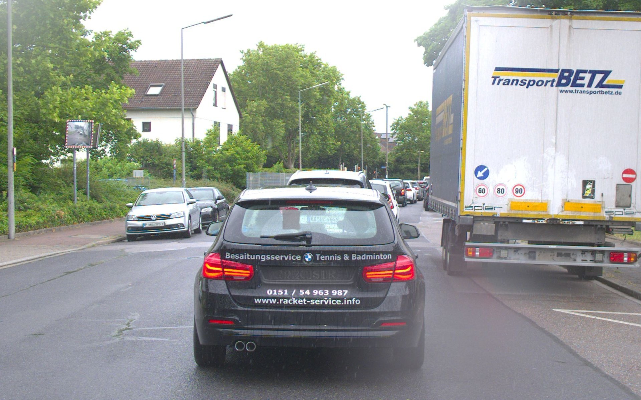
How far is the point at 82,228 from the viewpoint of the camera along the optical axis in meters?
35.2

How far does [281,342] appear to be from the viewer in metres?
7.95

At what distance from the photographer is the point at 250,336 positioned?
7922mm

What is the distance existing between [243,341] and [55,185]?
3042 cm

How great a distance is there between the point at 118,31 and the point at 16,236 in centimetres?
1311

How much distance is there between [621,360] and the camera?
10063mm

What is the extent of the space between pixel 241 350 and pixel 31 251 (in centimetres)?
1852

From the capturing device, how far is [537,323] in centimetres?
1260

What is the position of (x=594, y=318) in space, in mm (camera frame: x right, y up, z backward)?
(3210, -1413, -13288)

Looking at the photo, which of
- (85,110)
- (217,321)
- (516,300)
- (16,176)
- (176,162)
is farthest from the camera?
(176,162)

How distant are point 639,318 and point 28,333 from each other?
22.9 ft

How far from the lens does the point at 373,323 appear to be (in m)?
7.93

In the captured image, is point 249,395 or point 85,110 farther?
point 85,110

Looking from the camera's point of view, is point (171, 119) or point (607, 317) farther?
point (171, 119)

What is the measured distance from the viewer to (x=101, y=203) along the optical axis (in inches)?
1508

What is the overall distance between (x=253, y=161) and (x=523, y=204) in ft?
193

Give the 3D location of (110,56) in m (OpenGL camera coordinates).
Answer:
(-7.33, 4.87, -40.18)

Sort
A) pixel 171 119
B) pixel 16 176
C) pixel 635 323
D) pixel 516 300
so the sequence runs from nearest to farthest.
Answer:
pixel 635 323
pixel 516 300
pixel 16 176
pixel 171 119

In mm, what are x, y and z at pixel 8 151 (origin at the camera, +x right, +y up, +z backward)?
(-9308, 1338, -34353)

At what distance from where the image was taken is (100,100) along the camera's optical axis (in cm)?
4052

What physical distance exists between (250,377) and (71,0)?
31.1m

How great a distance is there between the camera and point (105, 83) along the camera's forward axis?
156 ft

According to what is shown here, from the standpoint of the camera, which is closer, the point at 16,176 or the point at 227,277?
the point at 227,277
